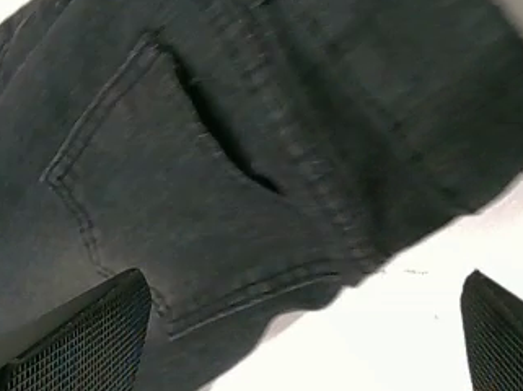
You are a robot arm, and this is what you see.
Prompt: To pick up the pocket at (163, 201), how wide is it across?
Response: 10.7 centimeters

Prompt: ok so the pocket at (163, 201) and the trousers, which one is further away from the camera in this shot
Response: The pocket

